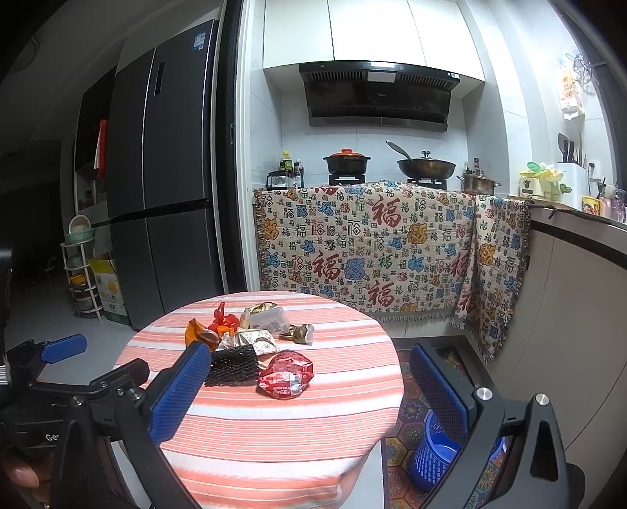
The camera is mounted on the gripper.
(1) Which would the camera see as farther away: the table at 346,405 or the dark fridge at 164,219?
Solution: dark fridge
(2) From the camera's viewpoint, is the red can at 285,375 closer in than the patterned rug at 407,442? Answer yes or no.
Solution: yes
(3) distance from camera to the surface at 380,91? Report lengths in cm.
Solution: 104.6
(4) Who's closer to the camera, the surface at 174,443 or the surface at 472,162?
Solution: surface at 174,443
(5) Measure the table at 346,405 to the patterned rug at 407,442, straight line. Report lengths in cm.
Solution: 54.8
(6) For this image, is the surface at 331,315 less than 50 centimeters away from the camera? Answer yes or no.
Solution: no
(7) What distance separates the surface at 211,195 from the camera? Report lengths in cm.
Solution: 96.2
